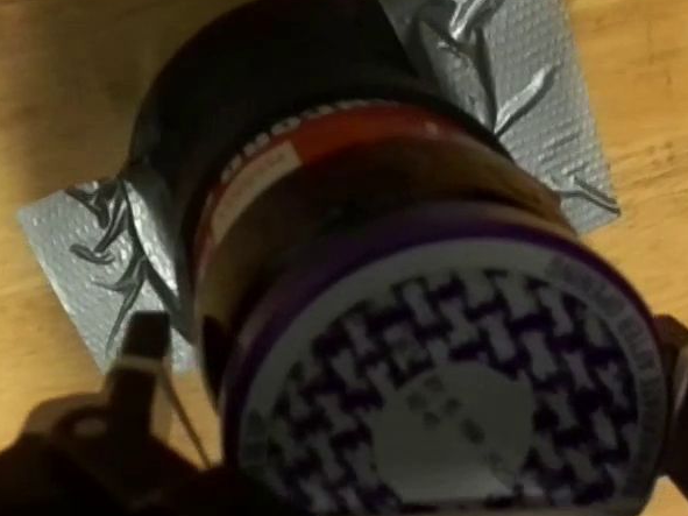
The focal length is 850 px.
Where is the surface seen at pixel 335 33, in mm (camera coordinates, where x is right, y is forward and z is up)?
(-2, 215, 57)

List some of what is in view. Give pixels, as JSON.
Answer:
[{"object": "thin pale rubber band", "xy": [137, 362]}]

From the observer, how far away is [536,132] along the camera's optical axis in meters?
0.26

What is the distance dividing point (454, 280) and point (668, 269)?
18.1cm

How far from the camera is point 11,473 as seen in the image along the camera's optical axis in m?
0.11

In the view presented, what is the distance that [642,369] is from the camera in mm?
134

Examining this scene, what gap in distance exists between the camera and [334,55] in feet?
0.68

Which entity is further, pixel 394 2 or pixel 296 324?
pixel 394 2

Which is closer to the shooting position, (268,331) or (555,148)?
(268,331)

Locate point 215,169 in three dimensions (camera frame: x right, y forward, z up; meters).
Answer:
(-0.026, 0.173, 0.018)

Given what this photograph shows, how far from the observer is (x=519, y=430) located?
0.13m

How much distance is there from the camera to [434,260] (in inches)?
4.83

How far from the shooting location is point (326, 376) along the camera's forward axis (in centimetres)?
12.6

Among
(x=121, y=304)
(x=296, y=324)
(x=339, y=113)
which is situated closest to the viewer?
(x=296, y=324)

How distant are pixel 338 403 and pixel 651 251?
0.595 feet

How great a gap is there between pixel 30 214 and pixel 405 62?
0.375 ft

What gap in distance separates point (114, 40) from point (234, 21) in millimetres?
33

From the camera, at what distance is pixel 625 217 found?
0.27 metres
